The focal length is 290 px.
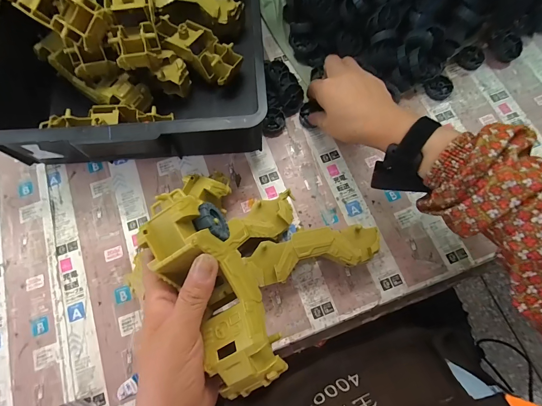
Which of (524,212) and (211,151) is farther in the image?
(211,151)

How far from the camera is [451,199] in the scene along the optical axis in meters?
0.28

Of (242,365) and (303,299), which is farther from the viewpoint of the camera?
(303,299)

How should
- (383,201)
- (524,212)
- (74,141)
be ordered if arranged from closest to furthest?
(524,212) < (74,141) < (383,201)

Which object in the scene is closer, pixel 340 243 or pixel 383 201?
pixel 340 243

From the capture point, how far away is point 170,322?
0.692 feet

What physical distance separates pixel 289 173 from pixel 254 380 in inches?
10.69

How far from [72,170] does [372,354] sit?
0.49 m

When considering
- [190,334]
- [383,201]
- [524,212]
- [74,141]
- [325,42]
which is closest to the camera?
[190,334]

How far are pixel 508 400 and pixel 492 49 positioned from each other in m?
0.50

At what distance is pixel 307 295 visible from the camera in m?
0.37

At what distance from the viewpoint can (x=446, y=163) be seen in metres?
0.28

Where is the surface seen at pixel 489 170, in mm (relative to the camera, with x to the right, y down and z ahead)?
(193, -29, 258)

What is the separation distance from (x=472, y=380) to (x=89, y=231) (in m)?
0.52

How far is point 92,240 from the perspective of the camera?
1.280 ft

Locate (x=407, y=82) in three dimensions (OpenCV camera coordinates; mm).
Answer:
(202, -178, 431)

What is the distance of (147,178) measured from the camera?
1.371 feet

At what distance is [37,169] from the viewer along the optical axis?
16.49 inches

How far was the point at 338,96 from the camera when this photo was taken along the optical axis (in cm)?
33.4

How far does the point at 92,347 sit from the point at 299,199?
317 millimetres

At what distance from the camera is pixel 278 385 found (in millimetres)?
406

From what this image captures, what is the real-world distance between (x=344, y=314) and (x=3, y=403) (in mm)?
414

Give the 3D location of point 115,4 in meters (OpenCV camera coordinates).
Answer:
(-0.203, -0.259, 0.382)
